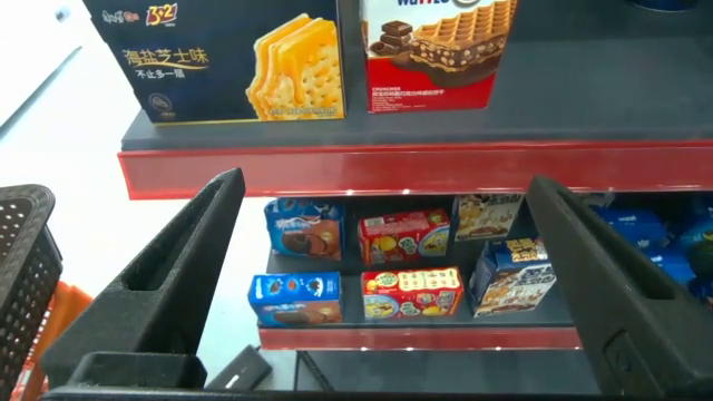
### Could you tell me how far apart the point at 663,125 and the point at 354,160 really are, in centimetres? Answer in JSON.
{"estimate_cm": 22.7}

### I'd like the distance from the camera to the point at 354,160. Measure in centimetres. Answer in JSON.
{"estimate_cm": 25.2}

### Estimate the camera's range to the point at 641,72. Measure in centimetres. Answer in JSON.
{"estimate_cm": 30.9}

